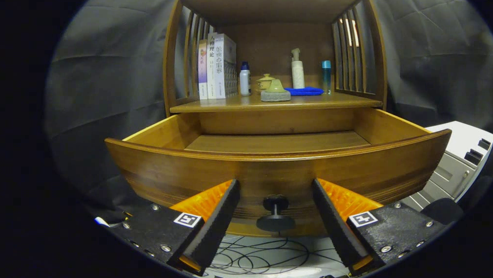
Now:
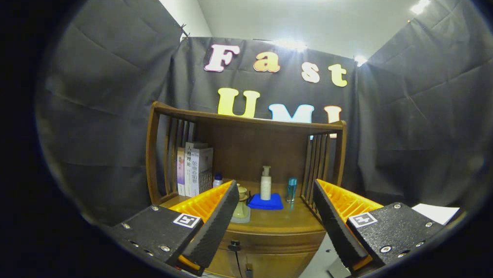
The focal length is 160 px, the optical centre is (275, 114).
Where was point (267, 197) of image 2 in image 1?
[301, 86]
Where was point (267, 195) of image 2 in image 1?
[300, 83]
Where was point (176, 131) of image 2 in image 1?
[197, 24]
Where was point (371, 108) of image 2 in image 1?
[386, 23]
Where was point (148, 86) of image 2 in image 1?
[157, 26]
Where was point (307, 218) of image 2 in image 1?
[354, 96]
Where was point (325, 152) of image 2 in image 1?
[355, 21]
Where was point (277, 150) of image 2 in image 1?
[304, 41]
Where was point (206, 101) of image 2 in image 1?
hidden
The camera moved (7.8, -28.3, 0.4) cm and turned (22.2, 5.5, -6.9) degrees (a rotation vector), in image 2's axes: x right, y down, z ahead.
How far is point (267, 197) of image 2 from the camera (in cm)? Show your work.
Same point in image 1: (301, 86)
Lens distortion: too large to triangulate
Depth by eye ≈ 59.0 cm
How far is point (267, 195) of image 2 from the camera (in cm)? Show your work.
Same point in image 1: (300, 83)
Lens distortion: too large to triangulate
Depth by eye ≈ 59.5 cm
